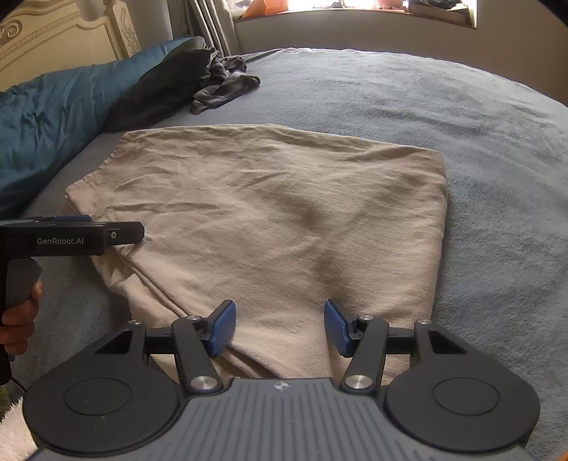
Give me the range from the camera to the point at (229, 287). 17.3cm
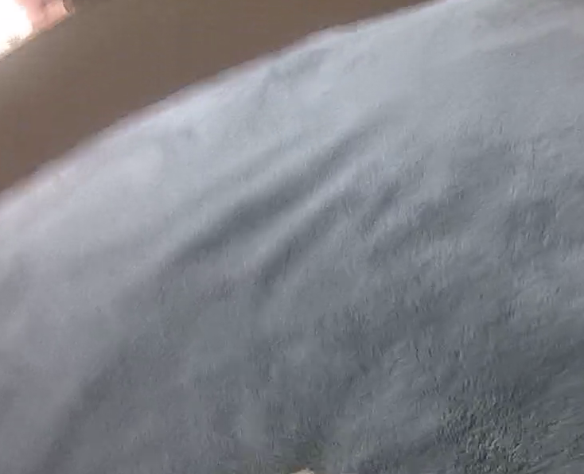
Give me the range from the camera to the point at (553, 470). 17.4cm
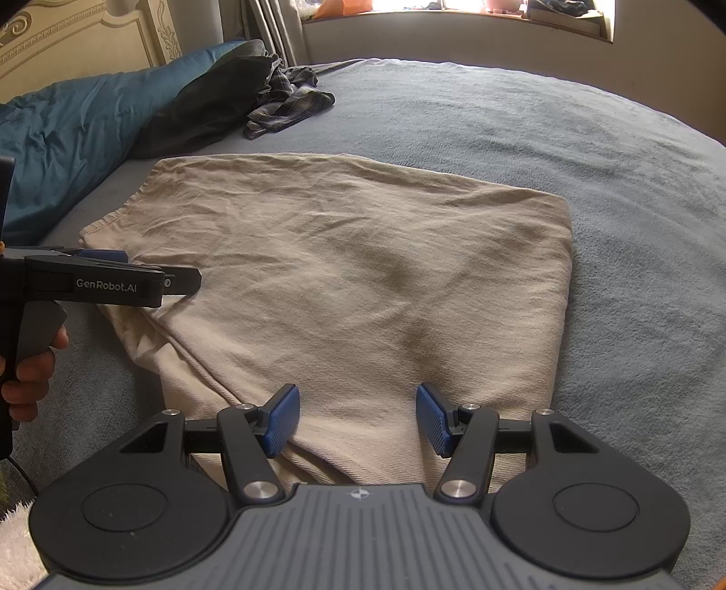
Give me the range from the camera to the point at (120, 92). 49.5cm
